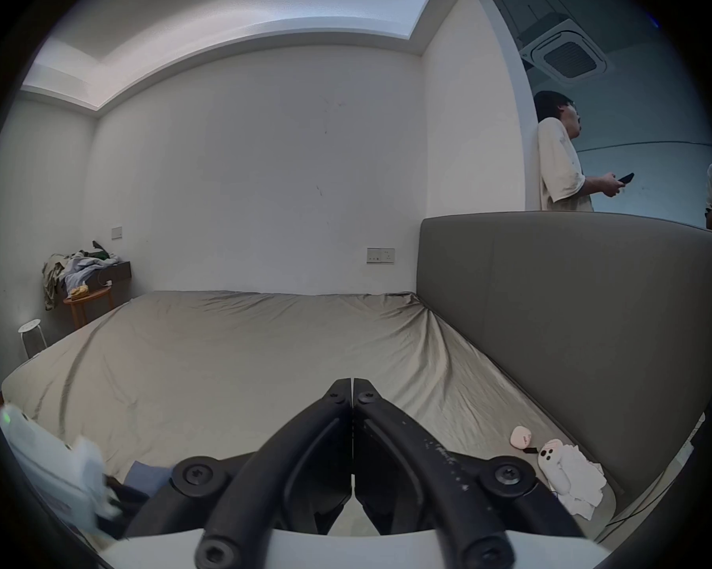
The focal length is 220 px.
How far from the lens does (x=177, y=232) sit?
3.984 feet

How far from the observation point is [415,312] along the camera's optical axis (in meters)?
1.123

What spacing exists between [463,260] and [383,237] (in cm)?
62.3

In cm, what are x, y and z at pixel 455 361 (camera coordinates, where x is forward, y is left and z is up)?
(67.5, -33.3, -25.8)

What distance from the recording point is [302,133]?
1166 millimetres

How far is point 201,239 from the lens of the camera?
124.9cm

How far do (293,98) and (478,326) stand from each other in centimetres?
165.1

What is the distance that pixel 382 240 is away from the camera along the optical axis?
1.369 meters

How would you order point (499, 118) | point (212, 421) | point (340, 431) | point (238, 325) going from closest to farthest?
point (340, 431), point (212, 421), point (499, 118), point (238, 325)

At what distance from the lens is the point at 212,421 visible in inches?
14.96

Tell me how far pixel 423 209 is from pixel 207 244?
1438 millimetres

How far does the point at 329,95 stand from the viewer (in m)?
1.113

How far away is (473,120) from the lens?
2.415 feet

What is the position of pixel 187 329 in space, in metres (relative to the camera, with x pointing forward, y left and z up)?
(0.794, 0.742, -0.200)

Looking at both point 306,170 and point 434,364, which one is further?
point 306,170

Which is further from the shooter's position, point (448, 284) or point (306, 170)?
point (306, 170)

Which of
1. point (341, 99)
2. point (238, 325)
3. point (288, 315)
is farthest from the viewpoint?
point (341, 99)

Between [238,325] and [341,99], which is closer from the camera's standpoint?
[238,325]

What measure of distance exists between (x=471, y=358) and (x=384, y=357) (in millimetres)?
308

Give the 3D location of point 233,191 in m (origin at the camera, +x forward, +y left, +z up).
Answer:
(1.206, 0.780, 0.590)

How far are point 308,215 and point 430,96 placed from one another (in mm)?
1157

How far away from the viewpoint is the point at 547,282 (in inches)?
16.58

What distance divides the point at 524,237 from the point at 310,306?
1.012 metres
